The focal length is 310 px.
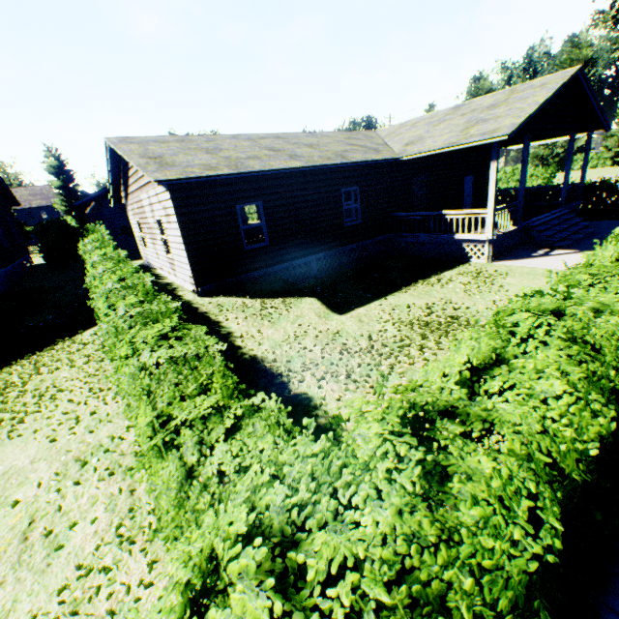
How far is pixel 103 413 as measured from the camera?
6129 mm

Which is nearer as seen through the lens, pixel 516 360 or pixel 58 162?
pixel 516 360

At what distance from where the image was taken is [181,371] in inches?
160

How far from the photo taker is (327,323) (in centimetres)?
884

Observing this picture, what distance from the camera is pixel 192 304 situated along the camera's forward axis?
10.4 m

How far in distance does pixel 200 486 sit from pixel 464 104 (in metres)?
19.3

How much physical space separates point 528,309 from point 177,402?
437 centimetres

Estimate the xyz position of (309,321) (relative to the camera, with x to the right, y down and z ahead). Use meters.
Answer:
(0.01, 0.35, 9.00)

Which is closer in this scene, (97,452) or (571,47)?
(97,452)

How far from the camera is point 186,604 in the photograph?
158 cm

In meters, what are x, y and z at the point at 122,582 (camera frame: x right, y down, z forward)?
(-2.01, 2.93, 3.32)

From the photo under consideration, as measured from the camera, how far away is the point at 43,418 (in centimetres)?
604

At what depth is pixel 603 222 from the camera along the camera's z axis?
1623 cm

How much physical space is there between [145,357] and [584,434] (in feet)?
16.4

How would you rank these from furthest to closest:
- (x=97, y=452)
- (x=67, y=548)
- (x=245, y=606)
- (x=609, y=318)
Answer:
(x=97, y=452), (x=67, y=548), (x=609, y=318), (x=245, y=606)

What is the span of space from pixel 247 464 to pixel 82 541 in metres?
2.81

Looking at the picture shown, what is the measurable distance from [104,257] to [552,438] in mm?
13614

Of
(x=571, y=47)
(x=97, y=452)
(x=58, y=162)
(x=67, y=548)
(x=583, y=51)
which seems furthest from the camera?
(x=571, y=47)

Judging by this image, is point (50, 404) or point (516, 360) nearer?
point (516, 360)

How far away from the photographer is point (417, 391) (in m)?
2.60

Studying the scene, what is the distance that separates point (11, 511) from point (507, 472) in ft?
20.5

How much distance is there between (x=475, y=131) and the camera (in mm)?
11633

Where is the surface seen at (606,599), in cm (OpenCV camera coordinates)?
(252, 246, 262)
